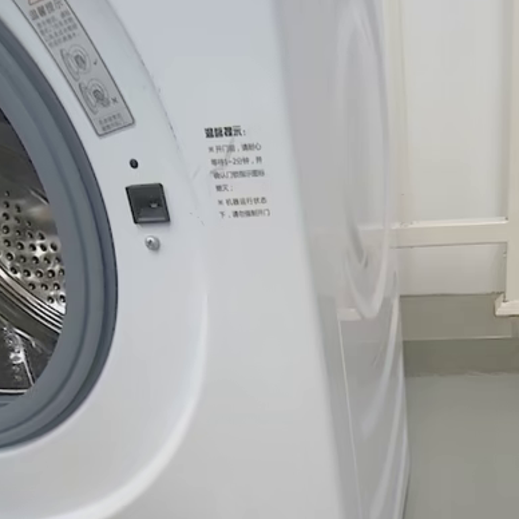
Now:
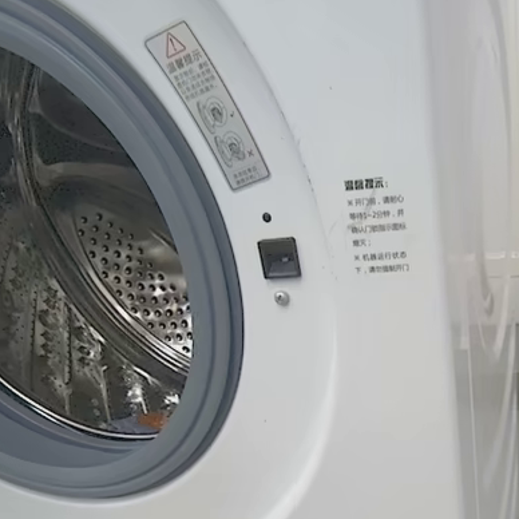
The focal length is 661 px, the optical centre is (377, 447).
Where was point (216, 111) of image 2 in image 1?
[79, 59]
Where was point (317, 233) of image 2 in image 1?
[182, 179]
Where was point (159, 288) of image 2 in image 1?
[40, 248]
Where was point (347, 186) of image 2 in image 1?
[207, 133]
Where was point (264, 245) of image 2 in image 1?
[132, 191]
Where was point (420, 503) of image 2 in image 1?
[293, 440]
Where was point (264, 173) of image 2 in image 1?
[128, 120]
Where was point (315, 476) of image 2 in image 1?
[192, 418]
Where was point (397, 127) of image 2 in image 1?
[252, 78]
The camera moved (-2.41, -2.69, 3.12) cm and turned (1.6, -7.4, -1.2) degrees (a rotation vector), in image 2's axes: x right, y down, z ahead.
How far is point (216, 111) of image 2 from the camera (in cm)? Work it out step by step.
Match in image 1: (79, 59)
Lens distortion: too large to triangulate
Depth by eye ≈ 32.4 cm
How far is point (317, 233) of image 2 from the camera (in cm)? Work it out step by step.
Match in image 1: (182, 179)
Lens distortion: small
Without the rotation = (182, 179) rotated by (-1.6, 7.4, 1.2) degrees = (279, 204)
Parallax in x = 279 - 317 = -38 px
Pixels from centre = 279 - 377 = -98 px
Depth = (focal length · move right - pixels from centre · move ahead) / parallax = (661 · (-2.41) - (-98) · 3.12) / (-38) = (-1593.01 - (-305.76)) / (-38) = -1287.25 / (-38) = 33.9 cm
